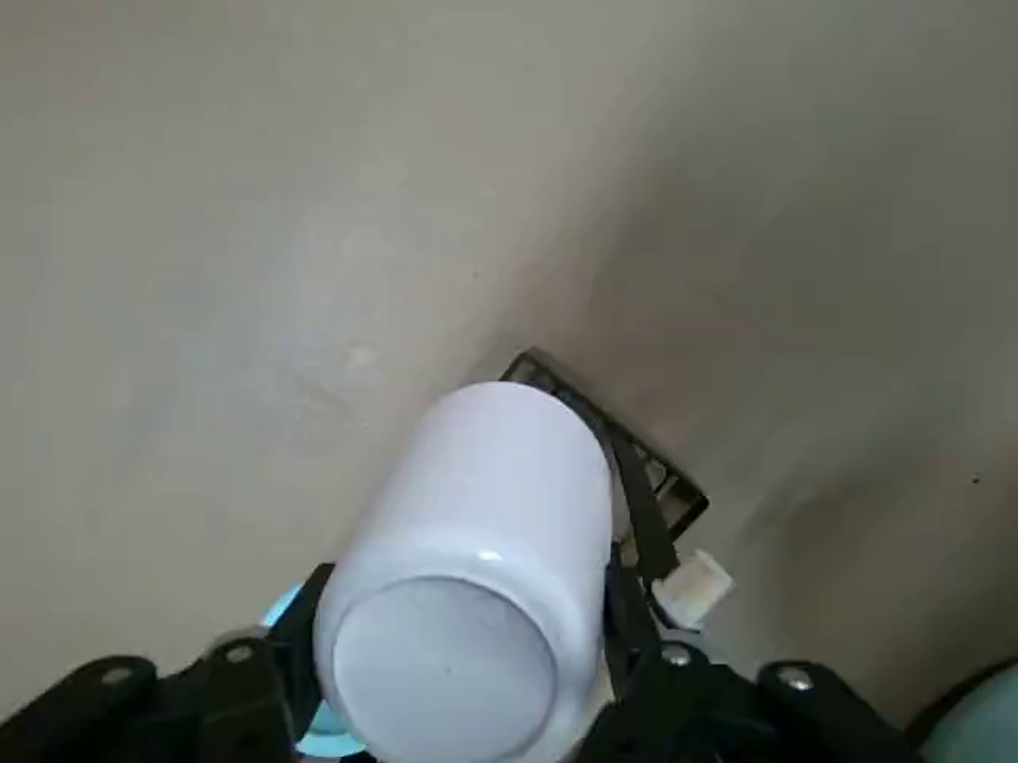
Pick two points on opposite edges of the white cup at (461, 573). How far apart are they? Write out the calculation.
Real span ≈ 5.5 cm
Endpoints: (339, 561), (602, 588)
Span in pixels = √((602 − 339)² + (588 − 561)²) = 264 px
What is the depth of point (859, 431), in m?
0.340
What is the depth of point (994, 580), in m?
0.356
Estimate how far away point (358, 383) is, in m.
0.343
